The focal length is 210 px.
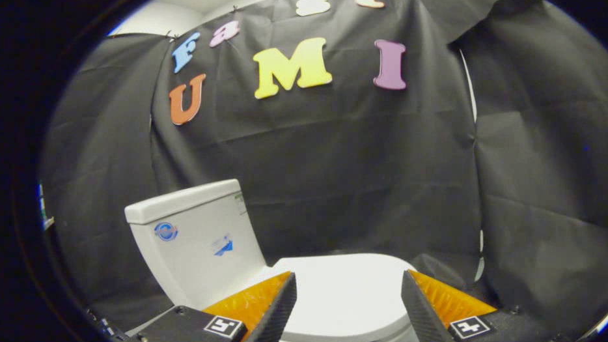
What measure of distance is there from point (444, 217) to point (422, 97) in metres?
0.67

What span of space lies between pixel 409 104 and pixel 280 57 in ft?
2.30

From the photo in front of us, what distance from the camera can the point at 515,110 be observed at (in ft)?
1.25

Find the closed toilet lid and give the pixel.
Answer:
[344, 297]

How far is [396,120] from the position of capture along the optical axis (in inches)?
34.63

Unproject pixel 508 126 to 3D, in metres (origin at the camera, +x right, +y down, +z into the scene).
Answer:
(0.661, -0.211, 0.433)

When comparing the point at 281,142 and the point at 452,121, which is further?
the point at 281,142

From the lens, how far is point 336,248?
1.07 metres

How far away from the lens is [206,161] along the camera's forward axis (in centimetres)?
112.4

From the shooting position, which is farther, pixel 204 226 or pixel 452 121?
pixel 452 121

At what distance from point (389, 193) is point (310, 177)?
0.40 meters

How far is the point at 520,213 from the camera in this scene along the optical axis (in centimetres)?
39.2

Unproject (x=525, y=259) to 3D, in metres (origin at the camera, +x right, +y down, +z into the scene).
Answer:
(0.708, 0.321, 0.323)

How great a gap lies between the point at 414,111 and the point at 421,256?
0.88 m

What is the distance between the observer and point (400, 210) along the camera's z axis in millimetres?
950

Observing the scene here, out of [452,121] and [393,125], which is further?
[393,125]

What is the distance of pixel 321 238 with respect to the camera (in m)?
1.08

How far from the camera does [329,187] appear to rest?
1019 mm
